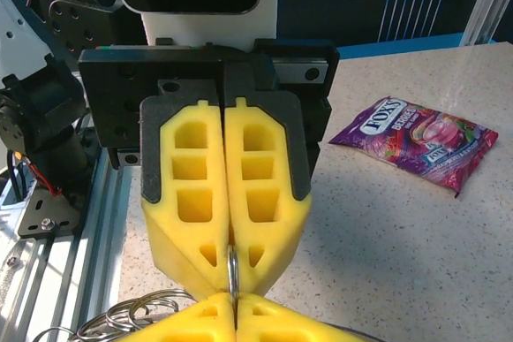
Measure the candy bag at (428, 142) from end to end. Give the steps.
True size: about 16.0 cm
Opposite edges: (358, 115), (479, 162)
Size in pixels = sqrt((479 - 358)^2 + (162 - 115)^2) = 130 px
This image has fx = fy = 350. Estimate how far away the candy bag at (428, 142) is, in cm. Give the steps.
Depth = focal length * true size / size in pixels = 350 * 16.0 / 130 = 43.1 cm
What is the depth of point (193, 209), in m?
0.106
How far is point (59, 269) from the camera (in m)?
0.353
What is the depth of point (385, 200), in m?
0.392
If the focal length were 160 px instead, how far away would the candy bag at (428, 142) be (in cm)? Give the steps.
Depth = focal length * true size / size in pixels = 160 * 16.0 / 130 = 19.7 cm
